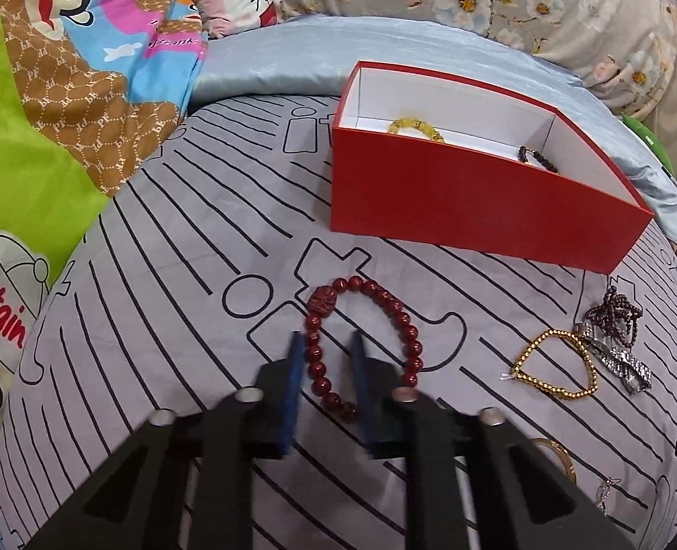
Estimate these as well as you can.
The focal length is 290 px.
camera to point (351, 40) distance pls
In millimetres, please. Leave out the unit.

445

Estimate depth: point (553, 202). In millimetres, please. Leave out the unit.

124

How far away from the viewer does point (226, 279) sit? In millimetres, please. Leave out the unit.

147

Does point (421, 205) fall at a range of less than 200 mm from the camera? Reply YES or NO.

YES

